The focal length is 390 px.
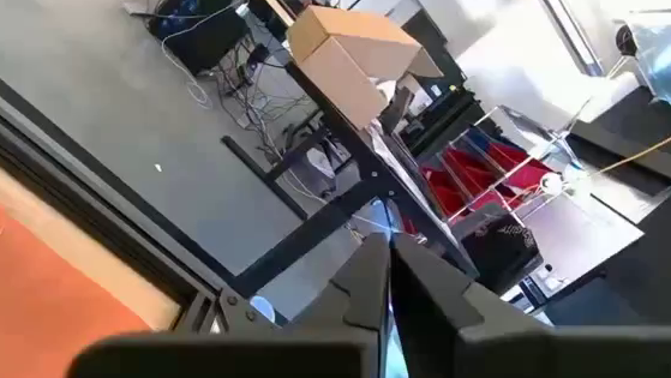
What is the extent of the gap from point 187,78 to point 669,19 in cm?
363.0

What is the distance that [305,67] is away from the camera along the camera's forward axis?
907 mm

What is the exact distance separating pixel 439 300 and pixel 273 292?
2.026 metres

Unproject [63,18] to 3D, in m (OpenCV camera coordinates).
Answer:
(-1.461, -0.915, 2.131)

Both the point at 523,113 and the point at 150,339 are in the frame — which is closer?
the point at 150,339

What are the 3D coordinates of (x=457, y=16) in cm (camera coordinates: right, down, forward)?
(117.0, -164.7, 367.0)

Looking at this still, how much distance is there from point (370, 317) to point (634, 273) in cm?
395.9

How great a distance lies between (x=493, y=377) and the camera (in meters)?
0.047

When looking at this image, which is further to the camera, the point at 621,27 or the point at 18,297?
the point at 621,27

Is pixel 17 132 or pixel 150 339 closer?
pixel 150 339

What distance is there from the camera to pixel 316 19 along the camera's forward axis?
94.7cm

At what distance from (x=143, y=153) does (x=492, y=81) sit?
3303 mm

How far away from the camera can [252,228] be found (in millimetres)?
2273

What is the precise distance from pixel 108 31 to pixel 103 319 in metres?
2.735

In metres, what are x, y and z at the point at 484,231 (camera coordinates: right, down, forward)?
(0.964, 0.271, 2.502)

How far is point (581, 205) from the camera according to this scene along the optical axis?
3.510m

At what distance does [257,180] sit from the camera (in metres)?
2.733

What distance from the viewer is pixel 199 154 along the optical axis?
235.3 cm

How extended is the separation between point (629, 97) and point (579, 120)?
46.5 centimetres

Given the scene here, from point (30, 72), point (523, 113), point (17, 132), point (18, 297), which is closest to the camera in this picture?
point (18, 297)

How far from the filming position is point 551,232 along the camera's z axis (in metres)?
3.582

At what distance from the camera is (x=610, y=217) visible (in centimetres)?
339.2

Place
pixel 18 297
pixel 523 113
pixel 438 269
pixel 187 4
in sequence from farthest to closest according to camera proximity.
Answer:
pixel 523 113 → pixel 187 4 → pixel 18 297 → pixel 438 269
